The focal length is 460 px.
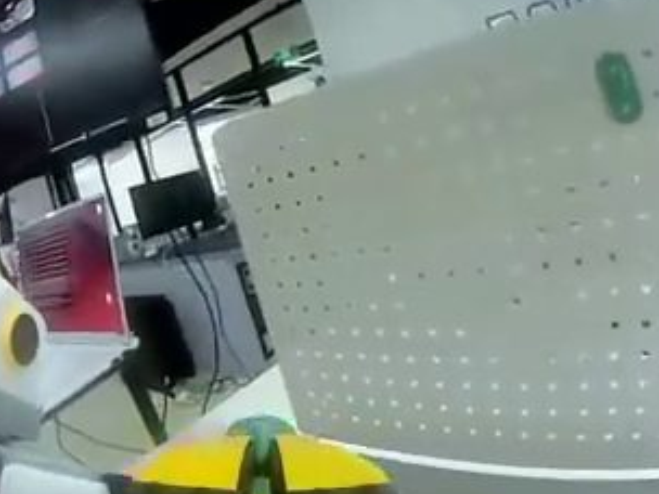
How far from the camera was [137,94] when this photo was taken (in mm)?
564

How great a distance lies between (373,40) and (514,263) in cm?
270.8

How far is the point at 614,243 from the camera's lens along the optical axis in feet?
0.897

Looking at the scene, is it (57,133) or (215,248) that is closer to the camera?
(57,133)

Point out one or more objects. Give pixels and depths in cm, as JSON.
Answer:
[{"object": "plate", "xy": [575, 276], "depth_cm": 29.7}]

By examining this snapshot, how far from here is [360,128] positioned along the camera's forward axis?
356 mm

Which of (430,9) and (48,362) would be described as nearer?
(48,362)

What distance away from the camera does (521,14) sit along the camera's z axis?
2.270 metres

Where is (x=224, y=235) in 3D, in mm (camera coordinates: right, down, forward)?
(-617, -69, 2660)

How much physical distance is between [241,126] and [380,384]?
0.919 ft

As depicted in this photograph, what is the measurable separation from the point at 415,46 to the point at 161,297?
6.998 feet

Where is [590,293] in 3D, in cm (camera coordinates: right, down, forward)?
(19.0, 3.5, 29.3)

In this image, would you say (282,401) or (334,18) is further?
(334,18)

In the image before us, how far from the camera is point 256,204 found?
17.46 inches

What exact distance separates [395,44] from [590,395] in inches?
106.49

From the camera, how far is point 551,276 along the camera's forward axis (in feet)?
1.007

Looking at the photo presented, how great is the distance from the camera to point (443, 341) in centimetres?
37.5

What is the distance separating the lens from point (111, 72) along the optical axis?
0.557 metres
